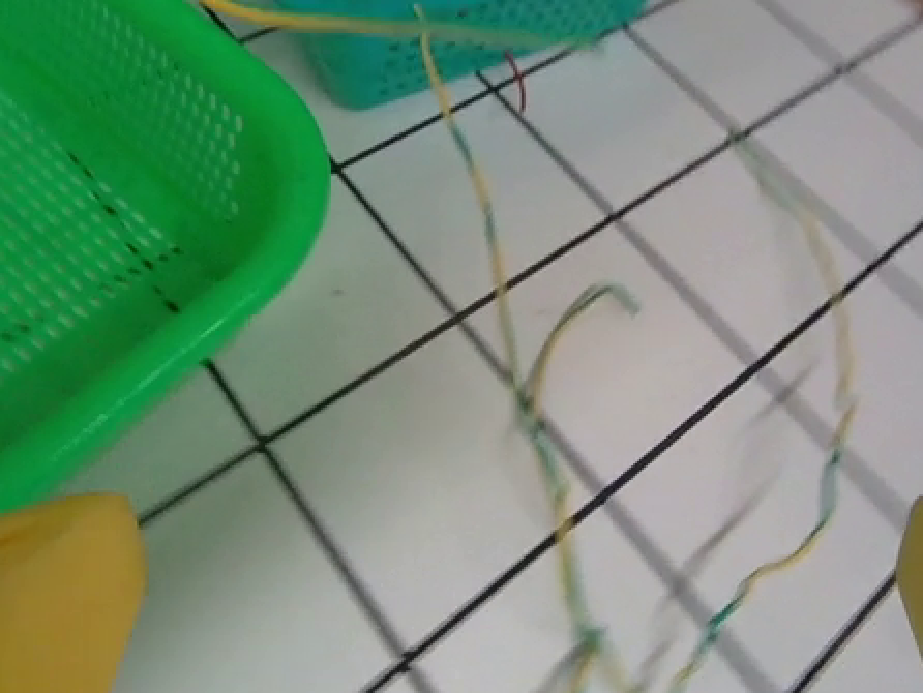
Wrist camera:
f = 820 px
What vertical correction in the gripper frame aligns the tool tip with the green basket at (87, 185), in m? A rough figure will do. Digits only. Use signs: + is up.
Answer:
-0.07
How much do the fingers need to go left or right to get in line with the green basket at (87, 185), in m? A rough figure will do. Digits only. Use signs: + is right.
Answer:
-0.20
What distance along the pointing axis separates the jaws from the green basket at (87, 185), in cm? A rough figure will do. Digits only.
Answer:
28
